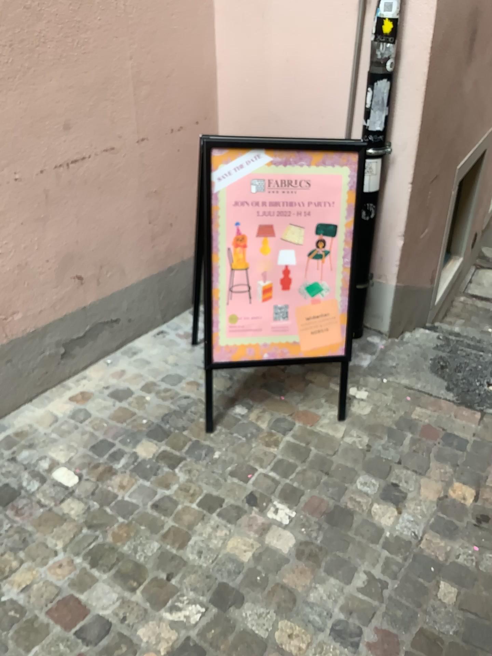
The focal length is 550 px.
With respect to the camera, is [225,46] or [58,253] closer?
[58,253]

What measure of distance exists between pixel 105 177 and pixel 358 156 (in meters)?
1.11

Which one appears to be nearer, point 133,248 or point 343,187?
point 343,187

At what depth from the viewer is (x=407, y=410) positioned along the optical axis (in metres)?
2.52

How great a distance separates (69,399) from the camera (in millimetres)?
2389

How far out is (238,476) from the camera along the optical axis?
2053 mm

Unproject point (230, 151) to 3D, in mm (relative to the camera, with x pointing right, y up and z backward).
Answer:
(-54, 638, -2076)

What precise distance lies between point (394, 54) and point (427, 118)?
1.19 ft

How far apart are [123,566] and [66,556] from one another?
7.1 inches

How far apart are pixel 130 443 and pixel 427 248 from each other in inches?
81.2

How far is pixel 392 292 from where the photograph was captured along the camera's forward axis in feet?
10.2

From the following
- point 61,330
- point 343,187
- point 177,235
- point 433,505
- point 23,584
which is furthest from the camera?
point 177,235

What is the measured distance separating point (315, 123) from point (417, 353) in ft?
4.33

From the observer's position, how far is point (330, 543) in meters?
1.81

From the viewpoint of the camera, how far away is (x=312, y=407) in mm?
2475

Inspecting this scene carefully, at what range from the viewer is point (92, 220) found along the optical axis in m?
2.38

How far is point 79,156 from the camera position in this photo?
7.31 ft

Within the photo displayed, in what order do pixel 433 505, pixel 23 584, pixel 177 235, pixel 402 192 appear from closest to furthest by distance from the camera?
pixel 23 584 < pixel 433 505 < pixel 402 192 < pixel 177 235

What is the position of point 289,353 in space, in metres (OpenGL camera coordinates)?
(0.18, -0.13, -2.28)

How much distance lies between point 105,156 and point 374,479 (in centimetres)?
171

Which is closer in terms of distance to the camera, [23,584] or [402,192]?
[23,584]

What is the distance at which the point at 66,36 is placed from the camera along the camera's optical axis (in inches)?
79.4

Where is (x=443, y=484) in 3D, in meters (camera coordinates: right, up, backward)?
(0.75, -0.62, -2.10)
